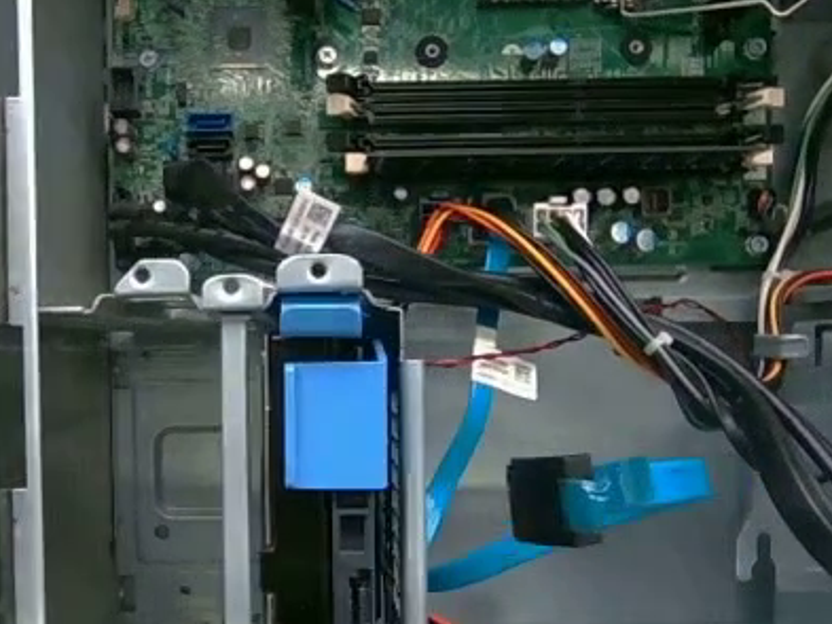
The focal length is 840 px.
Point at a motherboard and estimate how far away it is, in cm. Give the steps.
Location: (380, 28)
Endpoints: (111, 59), (771, 59)
Size in the image = 771 - 111 = 660 px
Physical size ≈ 24.2 cm
Depth = focal length · physical size / size in the image = 840 · 24.2 / 660 = 30.8 cm
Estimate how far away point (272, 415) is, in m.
0.176
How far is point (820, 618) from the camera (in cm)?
28.6
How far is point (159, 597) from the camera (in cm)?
32.8
